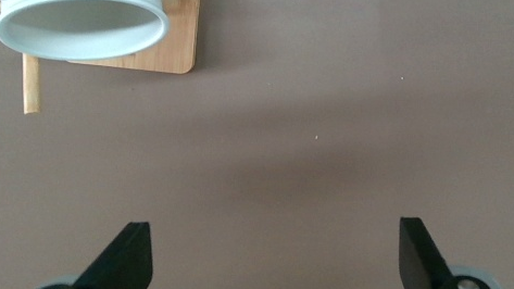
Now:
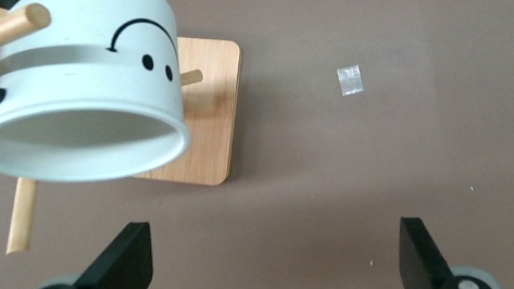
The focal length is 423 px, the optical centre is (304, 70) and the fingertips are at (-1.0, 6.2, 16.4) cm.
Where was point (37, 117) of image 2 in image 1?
[47, 5]
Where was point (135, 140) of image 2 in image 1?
[122, 27]
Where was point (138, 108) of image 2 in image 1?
out of view
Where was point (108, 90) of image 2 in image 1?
out of view
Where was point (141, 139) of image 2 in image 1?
[128, 26]
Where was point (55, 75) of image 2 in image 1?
out of view
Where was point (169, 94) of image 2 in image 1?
out of view
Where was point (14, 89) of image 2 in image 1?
out of view
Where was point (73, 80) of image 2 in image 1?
out of view
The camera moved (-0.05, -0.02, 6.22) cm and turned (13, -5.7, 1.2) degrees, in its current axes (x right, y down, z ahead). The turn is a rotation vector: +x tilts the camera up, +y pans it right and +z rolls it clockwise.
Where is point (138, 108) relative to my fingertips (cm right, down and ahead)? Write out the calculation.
Same point in image 1: out of view, so can't triangulate
Estimated depth ≈ 19.3 cm
Right of the camera = (x - centre x) * depth / focal length = (138 - 304) * 19.3 / 423 = -7.6 cm
Down from the camera = (y - centre y) * depth / focal length = (108 - 70) * 19.3 / 423 = 1.7 cm
Offset = (right, down, depth) - fingertips = (-7.6, 1.7, 19.3) - (-1.0, 6.2, 16.4) = (-6.6, -4.5, 2.9) cm
Between the fingers? no
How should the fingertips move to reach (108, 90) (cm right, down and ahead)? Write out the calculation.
Same point in image 1: out of view, so can't triangulate
Estimated depth ≈ 18.7 cm
Right of the camera = (x - centre x) * depth / focal length = (108 - 304) * 18.7 / 423 = -8.7 cm
Down from the camera = (y - centre y) * depth / focal length = (90 - 70) * 18.7 / 423 = 0.9 cm
Offset = (right, down, depth) - fingertips = (-8.7, 0.9, 18.7) - (-1.0, 6.2, 16.4) = (-7.7, -5.3, 2.3) cm
Between the fingers? no
